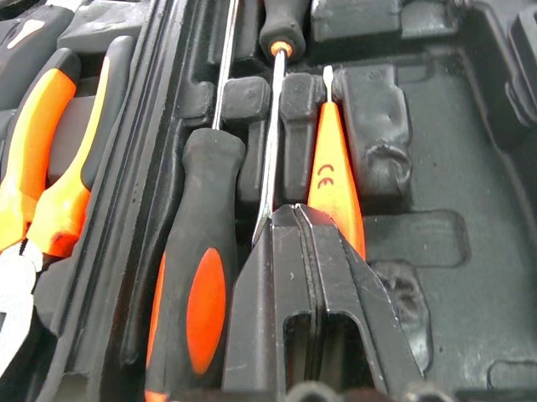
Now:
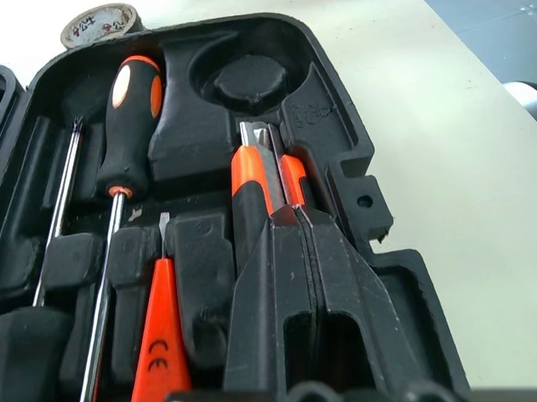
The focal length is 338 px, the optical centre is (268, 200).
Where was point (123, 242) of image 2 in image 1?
[295, 84]
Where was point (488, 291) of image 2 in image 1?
out of view
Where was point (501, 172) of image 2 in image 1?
out of view
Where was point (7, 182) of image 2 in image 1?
[182, 33]
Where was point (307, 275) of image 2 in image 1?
on the gripper
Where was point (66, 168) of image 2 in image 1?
[229, 28]
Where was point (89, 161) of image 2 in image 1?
[249, 23]
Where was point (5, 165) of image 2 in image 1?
[180, 18]
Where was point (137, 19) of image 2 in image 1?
out of view
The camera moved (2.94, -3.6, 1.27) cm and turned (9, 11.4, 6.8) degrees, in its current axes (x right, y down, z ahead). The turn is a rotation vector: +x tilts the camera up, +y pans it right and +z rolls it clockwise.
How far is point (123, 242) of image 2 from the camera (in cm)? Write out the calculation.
In image 1: (295, 84)
Lens distortion: small
With the camera's turn undone = (295, 84) rotated by (-9, -11.4, -6.8) degrees = (217, 142)
Shift in y = 142 - 242 = -100 px
Pixels from centre = 142 - 200 = -58 px
Depth = (focal length · move down - pixels from centre · move ahead) / shift = (338 · (-3.6) - (-58) · 1.27) / (-100) = (-1216.8 - (-73.66)) / (-100) = -1143.14 / (-100) = 11.4 cm
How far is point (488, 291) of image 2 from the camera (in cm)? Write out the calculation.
In image 1: out of view, so can't triangulate
Depth by eye ≈ 11.3 cm
